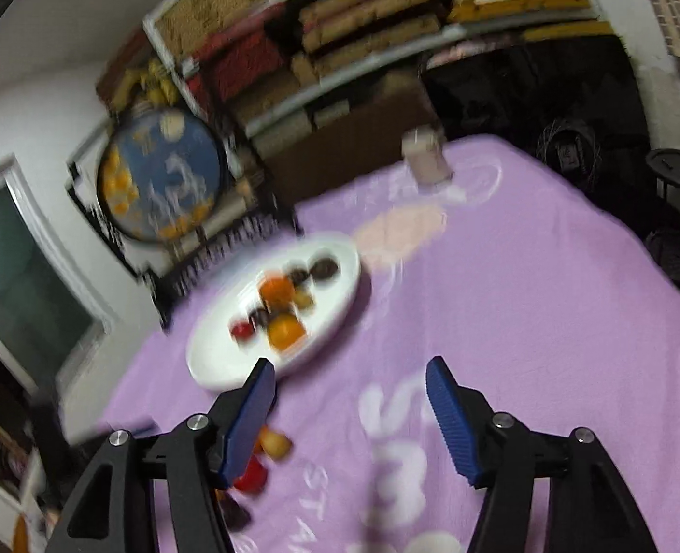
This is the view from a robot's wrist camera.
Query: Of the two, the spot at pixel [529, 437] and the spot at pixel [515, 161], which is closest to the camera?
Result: The spot at pixel [529, 437].
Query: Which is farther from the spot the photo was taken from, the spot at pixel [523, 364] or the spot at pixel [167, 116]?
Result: The spot at pixel [167, 116].
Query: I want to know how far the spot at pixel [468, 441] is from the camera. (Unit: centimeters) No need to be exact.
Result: ~7 cm.
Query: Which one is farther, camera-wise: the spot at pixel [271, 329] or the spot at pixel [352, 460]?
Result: The spot at pixel [271, 329].
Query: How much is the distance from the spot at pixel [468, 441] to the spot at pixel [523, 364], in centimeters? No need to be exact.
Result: ~13 cm.
